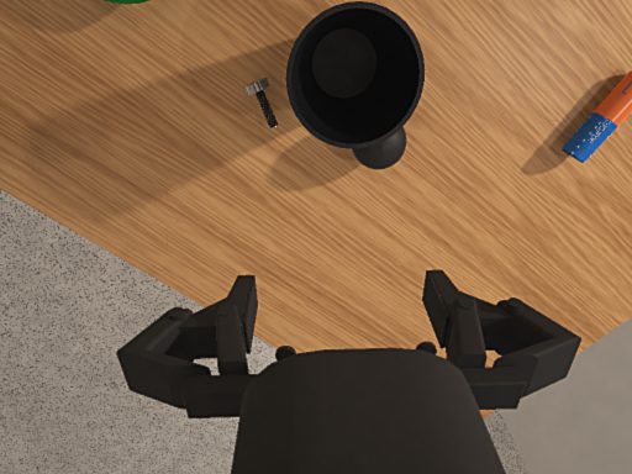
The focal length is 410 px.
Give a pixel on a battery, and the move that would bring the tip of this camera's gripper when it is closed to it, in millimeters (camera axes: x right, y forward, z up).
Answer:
(601,121), offset (212, 168, 108)

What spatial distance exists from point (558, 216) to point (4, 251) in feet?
4.559

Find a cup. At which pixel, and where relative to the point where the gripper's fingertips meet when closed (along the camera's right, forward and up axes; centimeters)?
(354, 74), offset (2.1, 16.4, 14.2)

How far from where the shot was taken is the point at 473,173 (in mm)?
357

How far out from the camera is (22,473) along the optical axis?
168.5 cm

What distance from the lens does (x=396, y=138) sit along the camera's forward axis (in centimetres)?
30.4

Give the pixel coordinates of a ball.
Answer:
(383, 152)

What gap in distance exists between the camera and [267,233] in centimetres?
38.4

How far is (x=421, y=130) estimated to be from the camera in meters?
0.339

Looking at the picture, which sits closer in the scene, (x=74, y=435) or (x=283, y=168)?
(x=283, y=168)

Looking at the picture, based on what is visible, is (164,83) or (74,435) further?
(74,435)

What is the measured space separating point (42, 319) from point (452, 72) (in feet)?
4.737

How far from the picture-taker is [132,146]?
1.128ft

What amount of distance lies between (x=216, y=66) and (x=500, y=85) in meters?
0.221

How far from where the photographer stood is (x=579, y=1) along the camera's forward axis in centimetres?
29.7

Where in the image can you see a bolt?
(262, 99)

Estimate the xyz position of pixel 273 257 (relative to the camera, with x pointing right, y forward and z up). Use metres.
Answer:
(-0.041, 0.396, -0.020)

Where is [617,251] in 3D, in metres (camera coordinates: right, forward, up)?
(0.289, 0.395, -0.014)

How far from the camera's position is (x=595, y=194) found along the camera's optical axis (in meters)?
0.367

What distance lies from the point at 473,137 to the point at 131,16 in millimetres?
279

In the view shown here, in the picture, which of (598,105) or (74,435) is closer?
(598,105)
